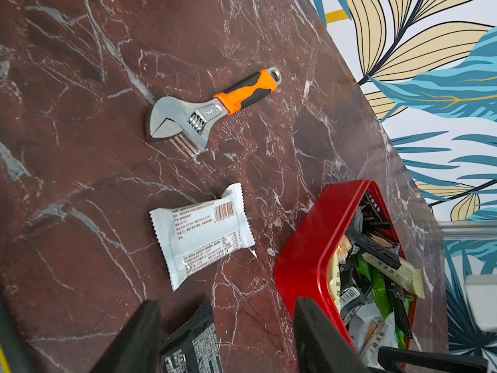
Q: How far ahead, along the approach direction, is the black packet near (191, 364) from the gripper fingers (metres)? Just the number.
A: 0.047
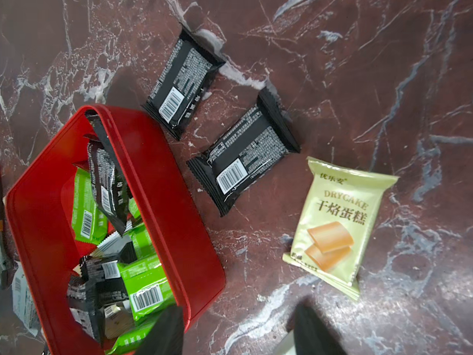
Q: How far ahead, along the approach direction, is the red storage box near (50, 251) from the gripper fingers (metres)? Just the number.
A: 0.160
